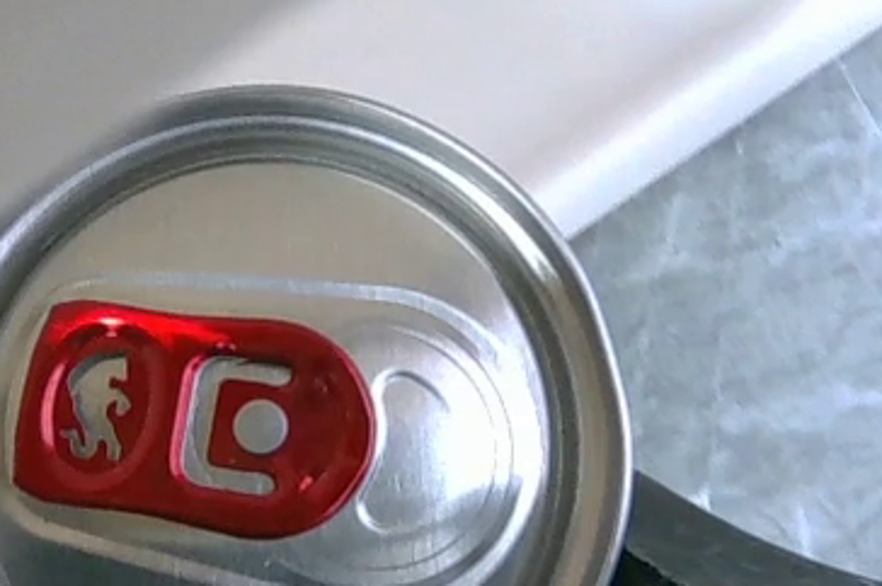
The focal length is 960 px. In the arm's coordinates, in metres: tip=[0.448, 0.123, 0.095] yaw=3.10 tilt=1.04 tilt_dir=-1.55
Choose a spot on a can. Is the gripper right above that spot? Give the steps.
Can: at (258, 434)
Spot straight below the gripper: (294, 384)
Error right in the picture: about 0.009 m (measured parallel to the ground, though from here the point appears left of the landing spot)
Error up in the picture: about -0.007 m
Picture right, in the arm's axes = (cos(yaw), sin(yaw)) = (cos(3.10), sin(3.10)) = (-0.999, 0.042)
Picture up, in the arm's axes = (-sin(yaw), cos(yaw)) = (-0.042, -0.999)
Move = error right * picture right + error up * picture up = 0.009 * (-0.999, 0.042) + (-0.007) * (-0.042, -0.999) = (-0.009, 0.007) m
Target = tip + move = (0.448, 0.123) + (-0.009, 0.007) = (0.439, 0.130) m
Length of the move = sqrt((-0.009)^2 + 0.007^2) = 0.011 m
Lined up (within 0.02 m)? 0.011 < 0.02, so yes
